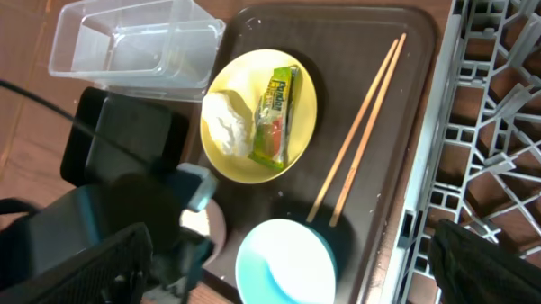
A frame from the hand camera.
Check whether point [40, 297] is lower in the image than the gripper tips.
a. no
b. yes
b. yes

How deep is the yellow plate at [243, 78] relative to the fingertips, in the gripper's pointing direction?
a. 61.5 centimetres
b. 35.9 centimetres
b. 35.9 centimetres

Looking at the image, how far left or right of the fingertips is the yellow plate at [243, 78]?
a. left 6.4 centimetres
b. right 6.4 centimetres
a. left 6.4 centimetres

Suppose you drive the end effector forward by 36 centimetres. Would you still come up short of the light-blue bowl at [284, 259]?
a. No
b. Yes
a. No

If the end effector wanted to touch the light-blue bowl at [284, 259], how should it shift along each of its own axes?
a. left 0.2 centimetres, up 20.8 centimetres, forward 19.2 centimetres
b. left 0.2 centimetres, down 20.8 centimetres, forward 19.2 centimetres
b. left 0.2 centimetres, down 20.8 centimetres, forward 19.2 centimetres

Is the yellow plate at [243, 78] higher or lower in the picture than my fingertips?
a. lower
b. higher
b. higher

